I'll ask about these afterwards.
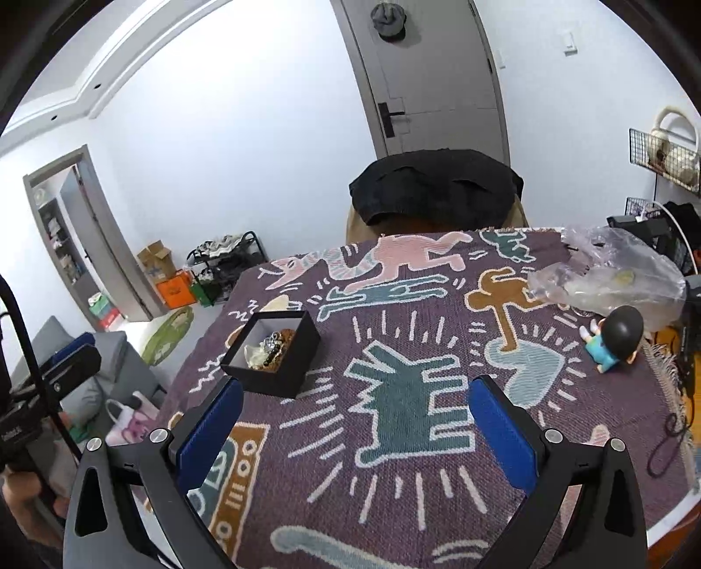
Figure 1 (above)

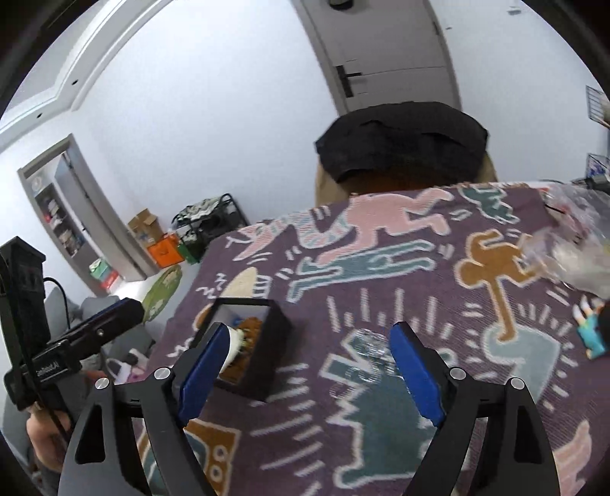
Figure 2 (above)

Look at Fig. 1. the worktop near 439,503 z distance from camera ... 192 mm
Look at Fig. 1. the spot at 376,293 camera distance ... 478 mm
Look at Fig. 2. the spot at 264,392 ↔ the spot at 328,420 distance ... 82 mm
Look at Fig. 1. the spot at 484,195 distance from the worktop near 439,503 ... 673 mm
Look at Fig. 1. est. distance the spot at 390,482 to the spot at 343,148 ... 1756 mm
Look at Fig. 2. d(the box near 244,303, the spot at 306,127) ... 1510 mm
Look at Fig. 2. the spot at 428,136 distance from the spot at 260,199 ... 1589 mm
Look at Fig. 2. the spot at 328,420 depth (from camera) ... 203 mm
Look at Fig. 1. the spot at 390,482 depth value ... 224 mm
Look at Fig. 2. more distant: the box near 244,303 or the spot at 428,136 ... The spot at 428,136
